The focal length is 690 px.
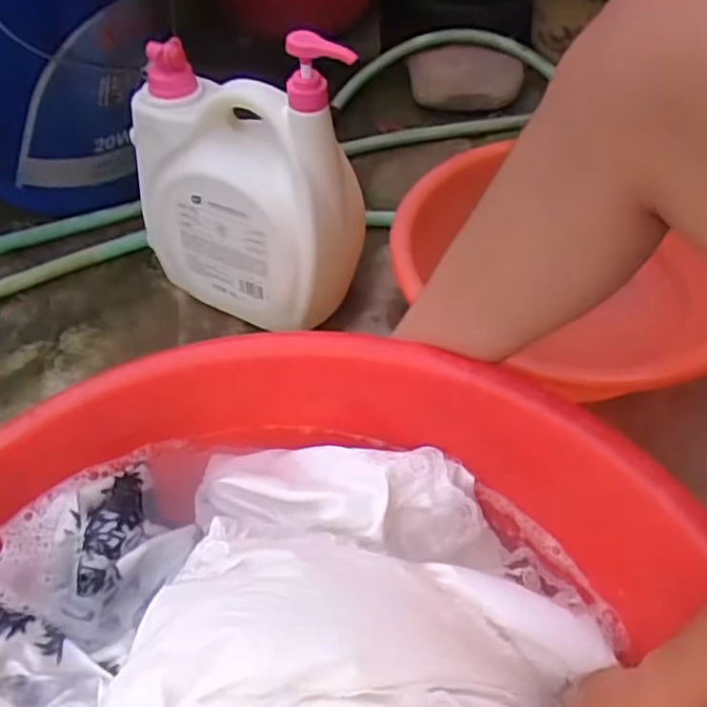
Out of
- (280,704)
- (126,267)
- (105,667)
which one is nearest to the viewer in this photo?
(280,704)

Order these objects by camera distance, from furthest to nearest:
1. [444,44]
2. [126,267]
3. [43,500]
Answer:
[444,44], [126,267], [43,500]

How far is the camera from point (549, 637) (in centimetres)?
47.6

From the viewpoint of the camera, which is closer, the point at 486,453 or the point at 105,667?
the point at 105,667

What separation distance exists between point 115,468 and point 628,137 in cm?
41.7

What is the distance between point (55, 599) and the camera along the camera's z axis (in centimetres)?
46.7

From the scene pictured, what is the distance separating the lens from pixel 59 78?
0.78 meters

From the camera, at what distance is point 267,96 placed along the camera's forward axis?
0.66 metres

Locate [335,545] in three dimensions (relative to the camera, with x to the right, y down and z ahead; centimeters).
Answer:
(-1.3, 13.8, 50.0)

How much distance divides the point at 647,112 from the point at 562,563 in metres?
0.34

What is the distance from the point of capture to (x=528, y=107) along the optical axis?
1.07 m

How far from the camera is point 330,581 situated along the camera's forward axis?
0.44 meters

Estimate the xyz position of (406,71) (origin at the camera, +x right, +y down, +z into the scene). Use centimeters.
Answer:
(8.4, -44.8, 110.5)

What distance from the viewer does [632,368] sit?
0.60 m

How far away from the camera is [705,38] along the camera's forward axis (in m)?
0.29

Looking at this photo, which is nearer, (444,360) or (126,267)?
(444,360)

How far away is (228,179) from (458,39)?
58.0 cm

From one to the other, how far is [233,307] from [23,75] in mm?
346

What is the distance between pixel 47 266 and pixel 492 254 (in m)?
0.64

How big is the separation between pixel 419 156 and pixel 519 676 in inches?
29.88

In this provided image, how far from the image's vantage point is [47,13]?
74.8 centimetres

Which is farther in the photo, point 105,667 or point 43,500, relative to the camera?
point 43,500

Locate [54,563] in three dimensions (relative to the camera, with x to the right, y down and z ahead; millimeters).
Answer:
(-207, 146, 481)
